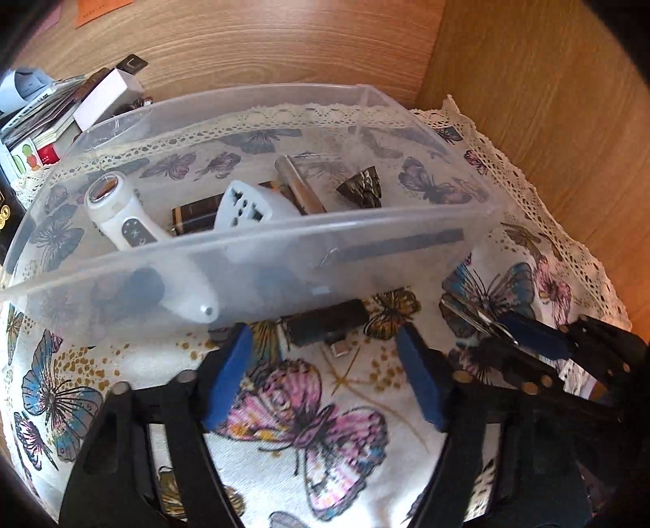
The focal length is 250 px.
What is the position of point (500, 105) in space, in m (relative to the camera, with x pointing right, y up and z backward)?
(0.225, 0.201, -0.212)

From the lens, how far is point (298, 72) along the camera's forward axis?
268 mm

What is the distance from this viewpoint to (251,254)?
74 millimetres

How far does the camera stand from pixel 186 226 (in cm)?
14.1

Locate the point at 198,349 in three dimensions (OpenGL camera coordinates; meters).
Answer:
(-0.065, -0.044, -0.110)

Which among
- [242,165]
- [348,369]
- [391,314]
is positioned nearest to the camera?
[348,369]

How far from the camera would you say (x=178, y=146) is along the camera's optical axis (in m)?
0.208

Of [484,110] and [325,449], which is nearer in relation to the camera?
[325,449]

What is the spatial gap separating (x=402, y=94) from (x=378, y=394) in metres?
0.430

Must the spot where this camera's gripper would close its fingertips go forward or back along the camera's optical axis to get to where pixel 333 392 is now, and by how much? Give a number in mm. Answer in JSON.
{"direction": "back", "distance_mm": 21}

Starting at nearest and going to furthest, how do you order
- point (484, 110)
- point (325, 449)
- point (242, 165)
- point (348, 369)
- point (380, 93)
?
point (325, 449)
point (348, 369)
point (380, 93)
point (242, 165)
point (484, 110)

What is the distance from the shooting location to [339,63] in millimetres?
272

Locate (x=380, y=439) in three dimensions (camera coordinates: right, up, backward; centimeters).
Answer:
(2.7, -8.6, -9.7)

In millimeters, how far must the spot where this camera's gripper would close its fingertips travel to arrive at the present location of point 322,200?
98

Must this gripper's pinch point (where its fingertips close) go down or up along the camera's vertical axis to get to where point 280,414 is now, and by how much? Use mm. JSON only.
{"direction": "down", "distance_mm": 36}

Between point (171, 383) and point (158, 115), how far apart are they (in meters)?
0.190

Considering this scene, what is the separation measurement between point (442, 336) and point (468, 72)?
0.354 metres

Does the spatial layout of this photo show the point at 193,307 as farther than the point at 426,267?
No

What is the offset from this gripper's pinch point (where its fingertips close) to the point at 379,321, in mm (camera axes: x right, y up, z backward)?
(31, 1, -5)

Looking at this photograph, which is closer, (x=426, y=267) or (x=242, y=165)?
(x=426, y=267)

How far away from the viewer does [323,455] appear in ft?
0.295

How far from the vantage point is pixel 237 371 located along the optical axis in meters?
0.088

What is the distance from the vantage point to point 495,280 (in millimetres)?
160

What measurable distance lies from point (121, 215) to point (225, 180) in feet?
0.299

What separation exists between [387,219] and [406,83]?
38.7 centimetres

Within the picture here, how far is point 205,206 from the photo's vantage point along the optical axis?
15.1cm

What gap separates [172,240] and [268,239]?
0.028m
